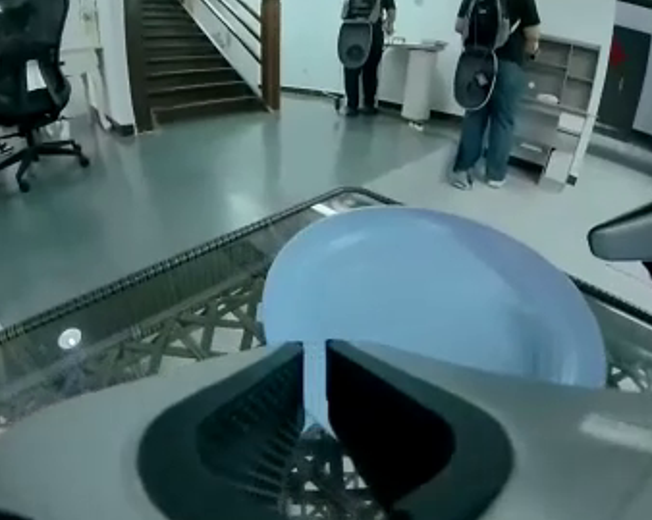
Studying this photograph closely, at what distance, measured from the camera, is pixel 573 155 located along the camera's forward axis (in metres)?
2.11

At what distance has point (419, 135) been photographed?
7.416 ft

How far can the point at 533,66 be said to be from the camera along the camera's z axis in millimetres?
1942

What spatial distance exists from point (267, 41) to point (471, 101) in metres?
1.94

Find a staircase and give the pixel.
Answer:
(186, 64)

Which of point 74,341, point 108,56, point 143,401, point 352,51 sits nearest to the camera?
point 143,401

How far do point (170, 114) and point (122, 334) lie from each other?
8.140ft

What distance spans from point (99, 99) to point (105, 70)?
33.6 cm

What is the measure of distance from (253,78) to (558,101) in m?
3.05

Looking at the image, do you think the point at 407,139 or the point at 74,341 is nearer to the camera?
the point at 74,341

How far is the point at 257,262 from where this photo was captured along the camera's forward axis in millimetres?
286

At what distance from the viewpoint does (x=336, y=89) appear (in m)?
3.21

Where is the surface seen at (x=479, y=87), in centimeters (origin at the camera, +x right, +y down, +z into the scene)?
(117.3, -124.9, 181.7)

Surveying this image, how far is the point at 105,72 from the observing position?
1.61m

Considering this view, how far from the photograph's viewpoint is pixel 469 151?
2124mm

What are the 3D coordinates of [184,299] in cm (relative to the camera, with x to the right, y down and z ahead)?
(-12.0, 3.7, 23.7)

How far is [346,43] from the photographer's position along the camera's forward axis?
2.21m

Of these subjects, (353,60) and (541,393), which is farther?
(353,60)
